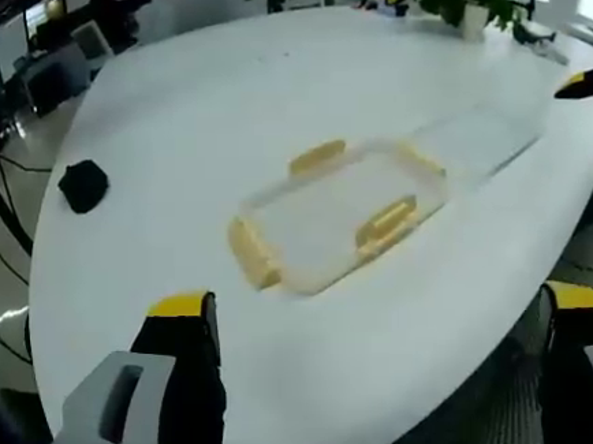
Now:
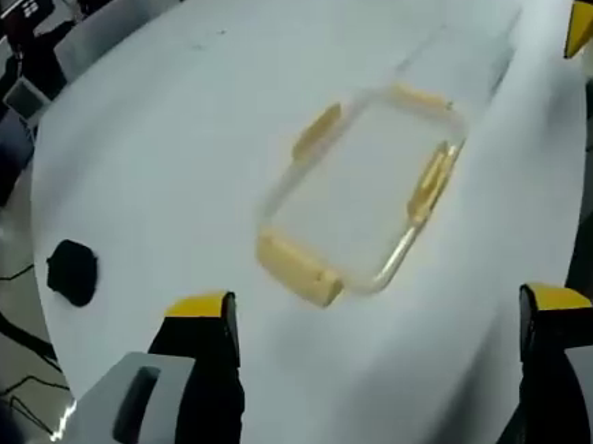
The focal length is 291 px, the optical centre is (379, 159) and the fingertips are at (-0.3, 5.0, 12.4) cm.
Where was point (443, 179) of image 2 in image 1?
[404, 228]
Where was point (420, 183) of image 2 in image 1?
[372, 220]
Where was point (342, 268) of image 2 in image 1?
[286, 266]
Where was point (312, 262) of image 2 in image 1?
[265, 252]
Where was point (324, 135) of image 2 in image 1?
[324, 163]
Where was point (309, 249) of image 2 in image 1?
[270, 243]
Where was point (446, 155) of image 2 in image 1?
[412, 207]
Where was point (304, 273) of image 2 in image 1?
[254, 257]
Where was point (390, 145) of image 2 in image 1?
[374, 188]
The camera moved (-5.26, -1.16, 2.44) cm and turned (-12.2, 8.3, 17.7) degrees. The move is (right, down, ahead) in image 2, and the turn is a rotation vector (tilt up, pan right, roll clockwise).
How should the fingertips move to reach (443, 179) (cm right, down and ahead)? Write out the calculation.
Match in image 1: (404, 228)
Lens distortion: small
Corrected for the turn = (404, 228) rotated by (12.2, -8.3, -17.7) degrees = (372, 161)
Disparity in x = 372 - 443 = -71 px
Pixels from centre = 372 - 379 = -7 px
Depth = (focal length * move right - pixels from centre * move ahead) / disparity = (291 * (-5.26) - (-7) * 2.44) / (-71) = (-1530.66 - (-17.08)) / (-71) = -1513.58 / (-71) = 21.3 cm
Right of the camera = (x - centre x) * depth / focal length = (443 - 379) * 21.3 / 291 = 4.7 cm
Down from the camera = (y - centre y) * depth / focal length = (179 - 159) * 21.3 / 291 = 1.5 cm
Offset = (right, down, depth) - fingertips = (4.7, 1.5, 21.3) - (-0.3, 5.0, 12.4) = (5.0, -3.5, 8.9) cm
Between the fingers? no
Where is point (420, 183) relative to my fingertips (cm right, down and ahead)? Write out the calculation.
Match in image 1: (372, 220)
Lens distortion: small
Corrected for the turn = (372, 220) rotated by (12.2, -8.3, -17.7) degrees = (340, 164)
Disparity in x = 340 - 420 = -80 px
Pixels from centre = 340 - 379 = -39 px
Depth = (focal length * move right - pixels from centre * move ahead) / disparity = (291 * (-5.26) - (-39) * 2.44) / (-80) = (-1530.66 - (-95.16)) / (-80) = -1435.5 / (-80) = 17.9 cm
Right of the camera = (x - centre x) * depth / focal length = (420 - 379) * 17.9 / 291 = 2.5 cm
Down from the camera = (y - centre y) * depth / focal length = (183 - 159) * 17.9 / 291 = 1.5 cm
Offset = (right, down, depth) - fingertips = (2.5, 1.5, 17.9) - (-0.3, 5.0, 12.4) = (2.8, -3.5, 5.5) cm
Between the fingers? no
